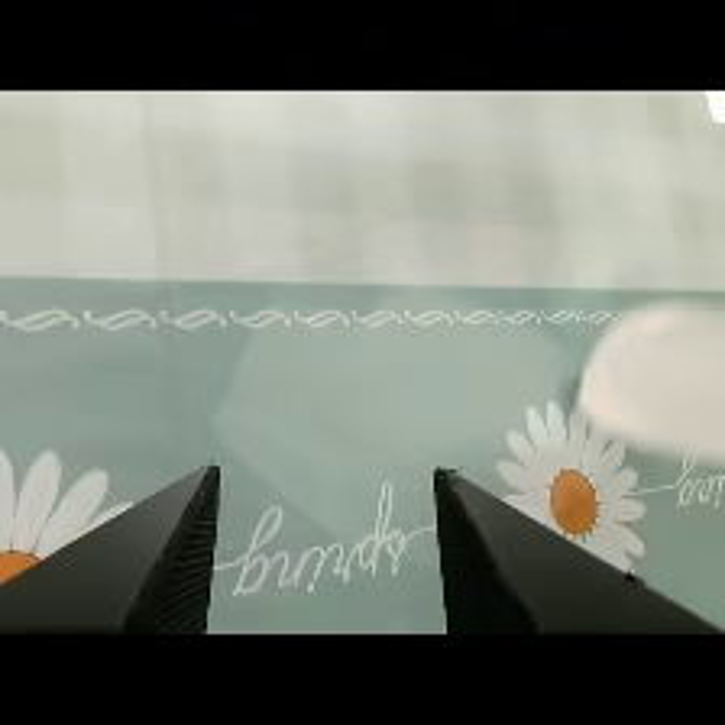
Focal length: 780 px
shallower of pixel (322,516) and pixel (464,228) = pixel (322,516)
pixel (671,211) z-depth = 22.4 in
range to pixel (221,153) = 15.5 in
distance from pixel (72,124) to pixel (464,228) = 8.9 in
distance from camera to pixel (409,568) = 15.6 in
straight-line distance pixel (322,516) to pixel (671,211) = 14.5 in
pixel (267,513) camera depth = 14.4 in
